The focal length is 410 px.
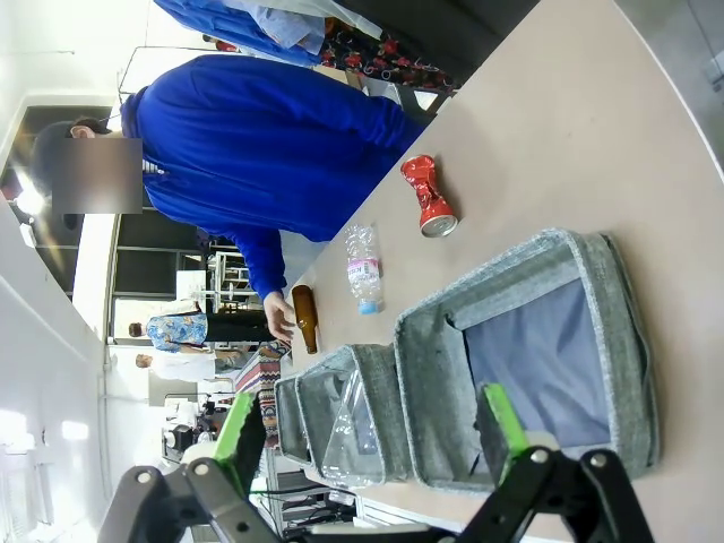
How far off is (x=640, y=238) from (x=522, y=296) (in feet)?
0.49

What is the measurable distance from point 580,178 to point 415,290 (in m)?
0.33

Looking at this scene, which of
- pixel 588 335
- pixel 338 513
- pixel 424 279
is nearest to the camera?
pixel 588 335

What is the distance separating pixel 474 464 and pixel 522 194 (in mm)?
333

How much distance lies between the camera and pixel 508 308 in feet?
1.45

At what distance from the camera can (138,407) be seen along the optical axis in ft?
16.23

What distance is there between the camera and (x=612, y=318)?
0.864 feet

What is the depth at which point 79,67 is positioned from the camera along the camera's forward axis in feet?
11.71

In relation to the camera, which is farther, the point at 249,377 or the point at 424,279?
the point at 249,377

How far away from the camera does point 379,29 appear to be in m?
0.77

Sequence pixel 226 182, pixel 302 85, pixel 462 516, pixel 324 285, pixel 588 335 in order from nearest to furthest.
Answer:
pixel 588 335, pixel 462 516, pixel 302 85, pixel 226 182, pixel 324 285

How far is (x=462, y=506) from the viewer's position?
501 millimetres

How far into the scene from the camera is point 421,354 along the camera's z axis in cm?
52.1

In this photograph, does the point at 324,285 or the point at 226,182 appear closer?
the point at 226,182

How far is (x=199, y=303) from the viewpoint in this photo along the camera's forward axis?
4.62 meters

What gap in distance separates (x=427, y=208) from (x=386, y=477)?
377mm

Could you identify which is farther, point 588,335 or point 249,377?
point 249,377

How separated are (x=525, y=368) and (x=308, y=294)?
0.74 meters

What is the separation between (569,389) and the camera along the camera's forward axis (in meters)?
0.36

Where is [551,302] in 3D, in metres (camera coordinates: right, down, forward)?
(0.193, 0.024, 0.386)

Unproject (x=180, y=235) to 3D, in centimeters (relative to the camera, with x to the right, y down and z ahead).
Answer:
(-283.9, -67.7, 591.8)

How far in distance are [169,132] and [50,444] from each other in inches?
143.36

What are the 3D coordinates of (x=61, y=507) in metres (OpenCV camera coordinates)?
(-2.776, 2.105, 2.590)
